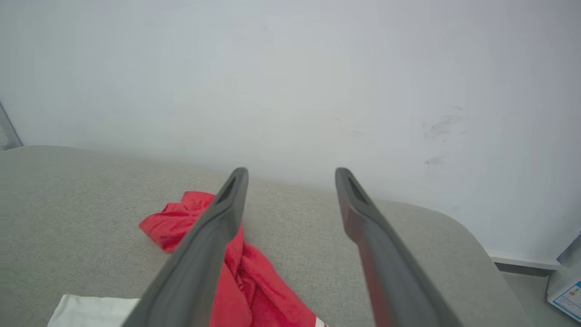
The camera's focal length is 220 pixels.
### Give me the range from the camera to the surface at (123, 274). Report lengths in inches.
10.3

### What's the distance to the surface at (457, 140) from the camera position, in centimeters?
54.0

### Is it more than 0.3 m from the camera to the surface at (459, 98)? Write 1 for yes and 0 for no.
1

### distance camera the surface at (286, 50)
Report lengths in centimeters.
51.5

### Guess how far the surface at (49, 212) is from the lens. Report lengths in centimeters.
33.6

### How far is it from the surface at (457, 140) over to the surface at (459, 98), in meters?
0.106

